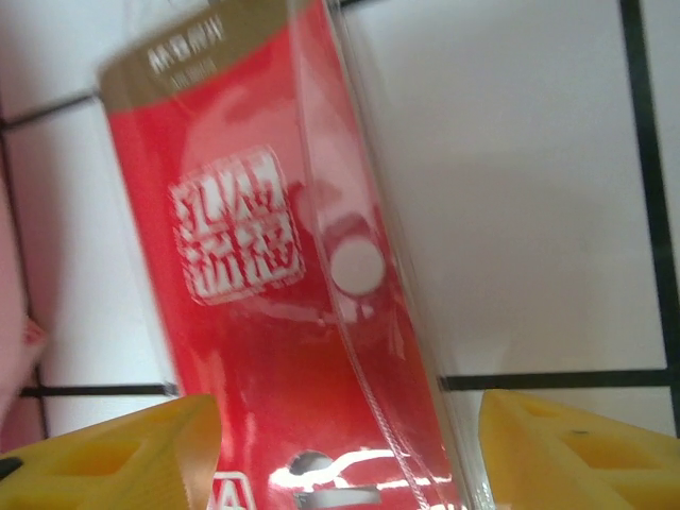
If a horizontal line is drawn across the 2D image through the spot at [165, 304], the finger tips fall below it.
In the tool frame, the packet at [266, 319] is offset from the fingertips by 0.022 m left, 0.007 m up and 0.026 m forward.
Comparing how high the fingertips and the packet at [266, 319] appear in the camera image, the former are lower.
